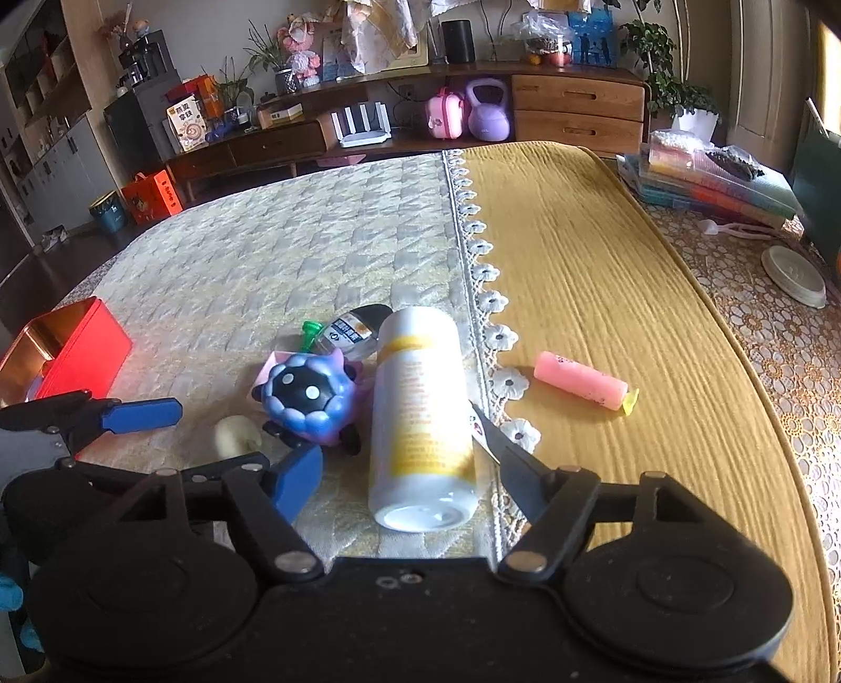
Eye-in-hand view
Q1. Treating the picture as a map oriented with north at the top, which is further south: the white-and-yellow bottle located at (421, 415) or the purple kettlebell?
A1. the white-and-yellow bottle

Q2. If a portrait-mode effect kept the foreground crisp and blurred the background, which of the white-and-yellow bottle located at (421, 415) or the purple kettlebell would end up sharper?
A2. the white-and-yellow bottle

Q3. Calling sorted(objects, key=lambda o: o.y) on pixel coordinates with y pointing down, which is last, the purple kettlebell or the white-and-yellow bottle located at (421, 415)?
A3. the white-and-yellow bottle

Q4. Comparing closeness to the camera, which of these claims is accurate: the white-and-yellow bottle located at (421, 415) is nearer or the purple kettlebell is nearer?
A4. the white-and-yellow bottle is nearer

